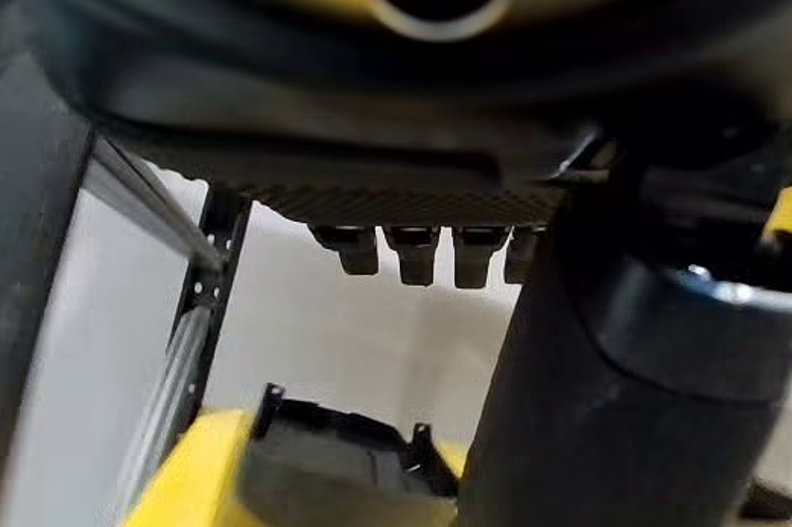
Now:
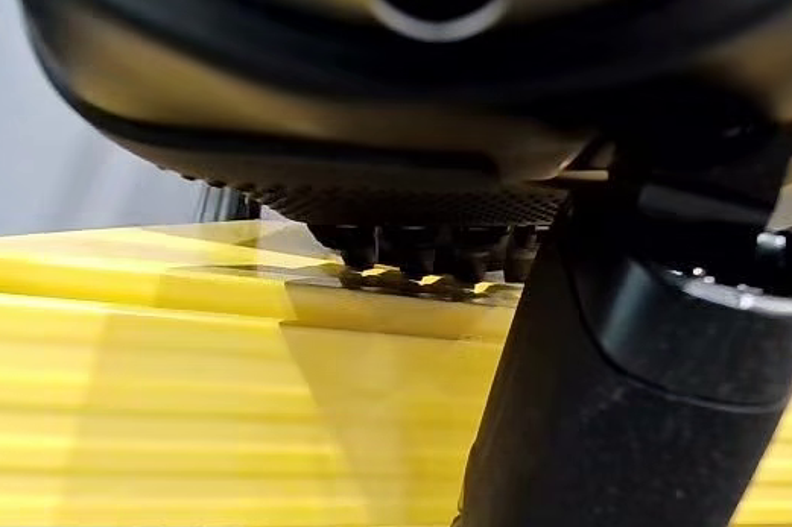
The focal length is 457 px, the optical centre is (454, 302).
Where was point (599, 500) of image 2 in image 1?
on the gripper
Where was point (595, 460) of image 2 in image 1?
on the gripper
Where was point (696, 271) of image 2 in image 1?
on the gripper
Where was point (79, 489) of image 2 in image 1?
out of view
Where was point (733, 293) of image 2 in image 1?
on the gripper
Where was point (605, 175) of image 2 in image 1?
on the gripper
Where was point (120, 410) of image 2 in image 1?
out of view
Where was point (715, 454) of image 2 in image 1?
on the gripper
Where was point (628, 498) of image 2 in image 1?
on the gripper
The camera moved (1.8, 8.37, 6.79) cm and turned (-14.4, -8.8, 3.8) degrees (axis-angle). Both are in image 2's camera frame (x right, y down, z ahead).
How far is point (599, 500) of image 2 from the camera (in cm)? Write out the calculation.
Same point in image 1: it moves with the camera, so can't triangulate
Depth ≈ 6.2 cm
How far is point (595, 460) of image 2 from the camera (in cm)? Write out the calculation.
Same point in image 1: it moves with the camera, so can't triangulate
Depth ≈ 6.0 cm
